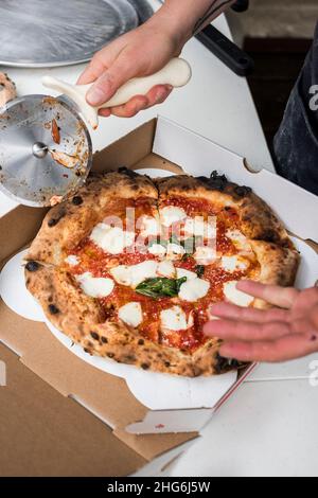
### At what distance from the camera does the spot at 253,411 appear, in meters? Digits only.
0.939

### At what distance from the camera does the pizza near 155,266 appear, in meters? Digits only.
1.025

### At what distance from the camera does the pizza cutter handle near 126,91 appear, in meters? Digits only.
0.992

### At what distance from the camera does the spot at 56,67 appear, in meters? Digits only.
1.245

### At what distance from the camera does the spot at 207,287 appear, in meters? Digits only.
1.013

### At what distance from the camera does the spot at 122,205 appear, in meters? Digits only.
1.073

